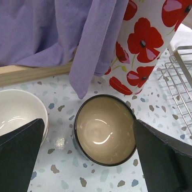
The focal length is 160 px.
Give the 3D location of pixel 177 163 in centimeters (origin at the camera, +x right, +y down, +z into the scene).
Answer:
(3.7, 3.1, 7.0)

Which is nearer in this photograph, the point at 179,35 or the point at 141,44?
the point at 141,44

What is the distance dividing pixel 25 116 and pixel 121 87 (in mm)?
192

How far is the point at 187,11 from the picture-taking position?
17.8 cm

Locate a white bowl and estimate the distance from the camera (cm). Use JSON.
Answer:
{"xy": [4, 114], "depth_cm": 27.8}

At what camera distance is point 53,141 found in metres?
0.326

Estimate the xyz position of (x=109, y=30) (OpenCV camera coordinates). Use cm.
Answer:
(1.8, -8.8, 21.1)

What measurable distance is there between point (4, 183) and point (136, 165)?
32.3cm

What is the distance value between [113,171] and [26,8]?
1.224 feet

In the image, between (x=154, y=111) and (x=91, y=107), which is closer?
(x=91, y=107)

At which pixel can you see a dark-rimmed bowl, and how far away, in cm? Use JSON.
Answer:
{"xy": [104, 129], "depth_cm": 32.1}

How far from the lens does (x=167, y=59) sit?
1.754 ft

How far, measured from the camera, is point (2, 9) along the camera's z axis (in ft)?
1.039

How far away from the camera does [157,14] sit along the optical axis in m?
0.195

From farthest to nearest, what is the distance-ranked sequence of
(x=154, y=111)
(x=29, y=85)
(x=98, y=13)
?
(x=154, y=111), (x=29, y=85), (x=98, y=13)

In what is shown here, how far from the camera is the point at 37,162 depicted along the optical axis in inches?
11.90

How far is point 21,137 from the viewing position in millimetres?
103

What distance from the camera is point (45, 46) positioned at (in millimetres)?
328

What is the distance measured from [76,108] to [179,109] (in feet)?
0.990
